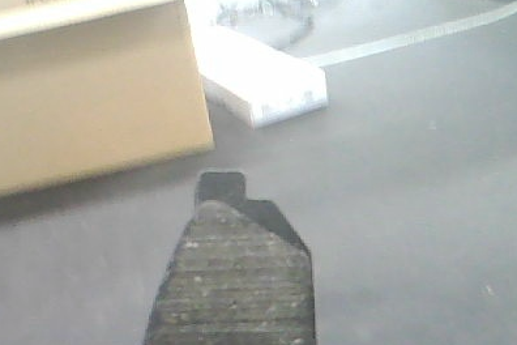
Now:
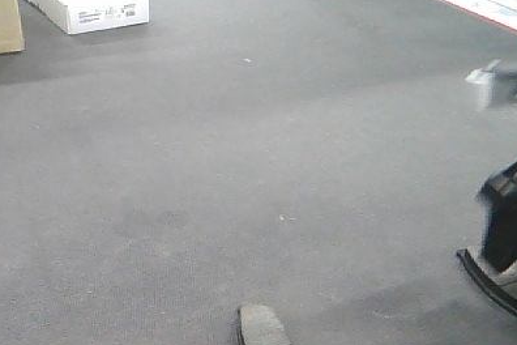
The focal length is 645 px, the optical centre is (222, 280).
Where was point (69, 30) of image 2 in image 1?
[255, 125]
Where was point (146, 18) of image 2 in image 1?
[326, 103]
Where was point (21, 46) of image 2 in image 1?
[212, 144]
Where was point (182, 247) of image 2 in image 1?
[381, 327]
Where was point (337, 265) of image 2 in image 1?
out of view
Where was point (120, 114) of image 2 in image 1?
[306, 195]
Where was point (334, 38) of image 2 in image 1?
out of view
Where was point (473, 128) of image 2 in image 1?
out of view
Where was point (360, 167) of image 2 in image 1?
out of view
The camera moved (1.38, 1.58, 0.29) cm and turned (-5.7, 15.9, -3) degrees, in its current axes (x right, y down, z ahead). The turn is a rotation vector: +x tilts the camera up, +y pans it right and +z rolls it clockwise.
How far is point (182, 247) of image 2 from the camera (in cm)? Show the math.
Match in image 1: (381, 327)
Lens distortion: small
With the camera's turn undone = (381, 327) rotated by (5.7, -15.9, 3) degrees = (198, 265)
Shift in y = 265 − 247 = 18 px
Pixels from centre = 265 − 280 = -15 px
Depth = (focal length × move down − pixels from centre × move ahead) / shift = (645 × 1.58 − (-15) × 0.29) / 18 = (1019.1 − (-4.35)) / 18 = 1023.45 / 18 = 56.9 cm
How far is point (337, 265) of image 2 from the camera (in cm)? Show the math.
Match in image 1: out of view, so can't triangulate
Depth ≈ 54.9 cm
